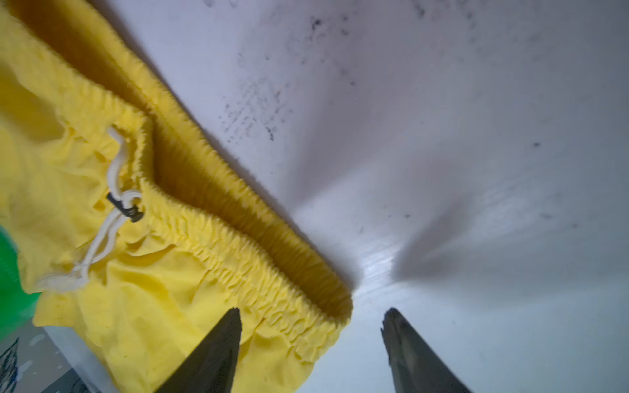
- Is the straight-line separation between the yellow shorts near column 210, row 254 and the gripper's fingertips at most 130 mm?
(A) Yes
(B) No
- (A) Yes
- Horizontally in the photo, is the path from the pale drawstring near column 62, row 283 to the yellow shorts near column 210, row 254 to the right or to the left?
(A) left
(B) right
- (B) right
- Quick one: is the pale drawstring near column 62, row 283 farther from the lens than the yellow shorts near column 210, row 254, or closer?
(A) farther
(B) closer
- (A) farther
